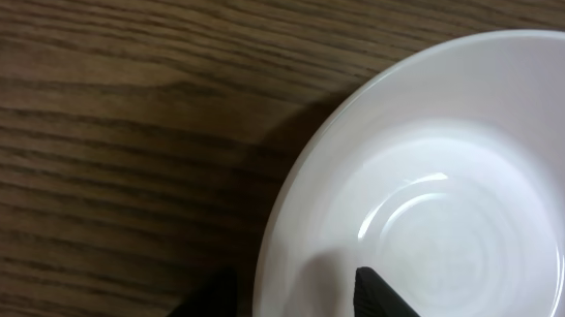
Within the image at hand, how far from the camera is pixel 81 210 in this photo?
117 mm

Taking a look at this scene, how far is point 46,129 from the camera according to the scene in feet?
0.39

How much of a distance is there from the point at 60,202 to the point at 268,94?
80 millimetres

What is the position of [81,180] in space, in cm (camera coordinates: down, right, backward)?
(0.7, -6.9, -11.8)

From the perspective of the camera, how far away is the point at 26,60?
12.1 cm

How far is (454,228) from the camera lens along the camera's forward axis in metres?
0.10

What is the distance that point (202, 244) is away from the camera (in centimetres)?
11.5

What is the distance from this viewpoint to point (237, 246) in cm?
11.5

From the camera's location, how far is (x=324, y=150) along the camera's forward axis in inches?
3.73

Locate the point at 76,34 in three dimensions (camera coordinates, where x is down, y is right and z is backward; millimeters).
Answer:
(-44, -73, -122)

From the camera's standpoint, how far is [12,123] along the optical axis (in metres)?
0.12

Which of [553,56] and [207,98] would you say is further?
[207,98]

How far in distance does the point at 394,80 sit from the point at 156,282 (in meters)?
0.10

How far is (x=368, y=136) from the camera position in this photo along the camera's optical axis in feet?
0.32

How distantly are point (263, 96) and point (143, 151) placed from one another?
4.6 cm

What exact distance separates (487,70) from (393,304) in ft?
0.23

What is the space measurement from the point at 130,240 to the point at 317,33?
9.7 cm

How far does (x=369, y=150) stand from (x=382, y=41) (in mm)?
46

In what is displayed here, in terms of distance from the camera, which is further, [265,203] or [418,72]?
[265,203]

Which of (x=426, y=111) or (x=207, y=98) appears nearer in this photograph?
(x=426, y=111)

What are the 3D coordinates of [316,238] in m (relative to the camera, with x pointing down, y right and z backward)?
(0.023, 0.010, -0.098)
